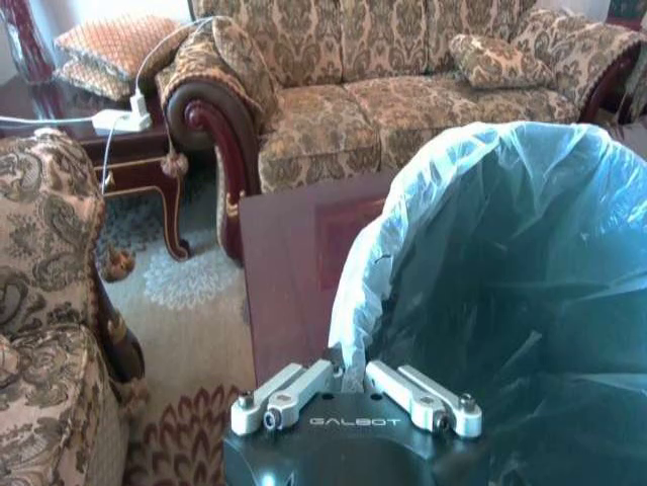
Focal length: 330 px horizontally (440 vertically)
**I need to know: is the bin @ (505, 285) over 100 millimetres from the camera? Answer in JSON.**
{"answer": true}

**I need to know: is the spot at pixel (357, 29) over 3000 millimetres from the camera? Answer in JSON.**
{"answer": false}

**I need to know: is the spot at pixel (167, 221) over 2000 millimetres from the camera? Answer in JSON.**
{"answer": false}

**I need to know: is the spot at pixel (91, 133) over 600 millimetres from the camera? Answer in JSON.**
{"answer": true}

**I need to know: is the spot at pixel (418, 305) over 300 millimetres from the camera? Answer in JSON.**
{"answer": false}

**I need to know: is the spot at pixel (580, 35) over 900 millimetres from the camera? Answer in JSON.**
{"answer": true}

